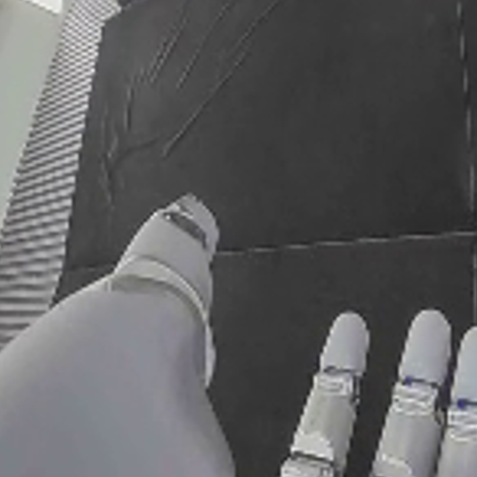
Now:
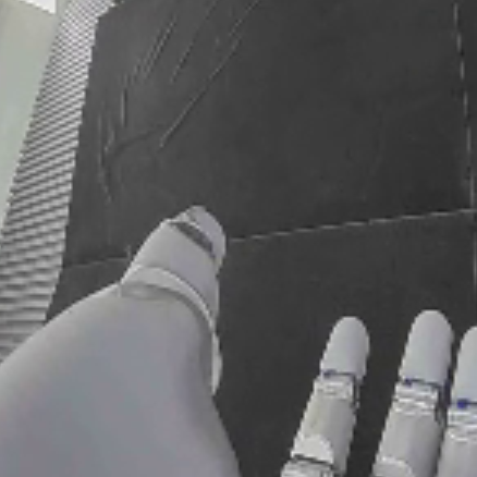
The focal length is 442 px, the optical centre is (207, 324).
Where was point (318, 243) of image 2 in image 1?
[320, 258]
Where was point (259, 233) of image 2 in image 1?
[262, 246]
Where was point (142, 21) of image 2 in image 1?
[148, 27]
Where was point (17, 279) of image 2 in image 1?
[16, 280]
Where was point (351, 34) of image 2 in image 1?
[357, 51]
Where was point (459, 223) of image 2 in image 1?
[460, 243]
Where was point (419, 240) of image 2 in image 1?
[421, 259]
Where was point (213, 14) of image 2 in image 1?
[220, 25]
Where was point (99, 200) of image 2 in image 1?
[101, 205]
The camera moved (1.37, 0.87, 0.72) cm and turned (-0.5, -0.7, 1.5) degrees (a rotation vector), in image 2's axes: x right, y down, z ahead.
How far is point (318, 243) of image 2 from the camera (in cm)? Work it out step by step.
Match in image 1: (320, 258)
Lens distortion: too large to triangulate
Depth by eye ≈ 75.6 cm
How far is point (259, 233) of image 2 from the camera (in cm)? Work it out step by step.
Match in image 1: (262, 246)
Lens distortion: too large to triangulate
Depth by eye ≈ 84.3 cm
